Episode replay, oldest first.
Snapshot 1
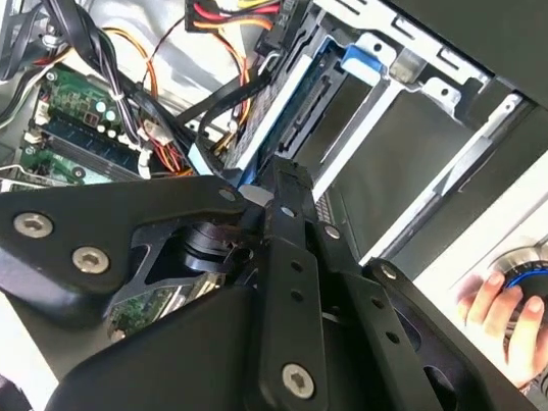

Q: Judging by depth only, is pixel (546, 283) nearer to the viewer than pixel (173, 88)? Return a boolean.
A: False
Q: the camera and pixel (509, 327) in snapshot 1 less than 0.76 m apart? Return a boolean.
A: True
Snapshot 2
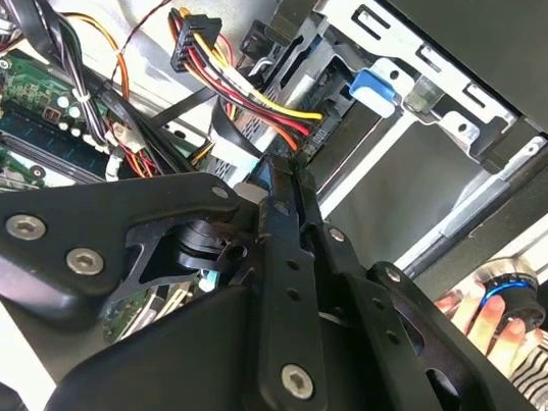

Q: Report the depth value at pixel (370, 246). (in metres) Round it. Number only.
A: 0.24
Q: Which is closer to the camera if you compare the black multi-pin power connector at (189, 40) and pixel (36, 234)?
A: pixel (36, 234)
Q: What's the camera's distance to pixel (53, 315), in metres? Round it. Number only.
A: 0.07
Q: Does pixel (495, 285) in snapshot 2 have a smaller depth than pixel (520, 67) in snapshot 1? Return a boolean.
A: False
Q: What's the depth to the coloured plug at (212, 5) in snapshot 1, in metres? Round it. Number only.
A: 0.17
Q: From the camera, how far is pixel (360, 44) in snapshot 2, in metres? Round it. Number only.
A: 0.13
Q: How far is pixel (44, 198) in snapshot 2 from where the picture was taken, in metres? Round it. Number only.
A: 0.08
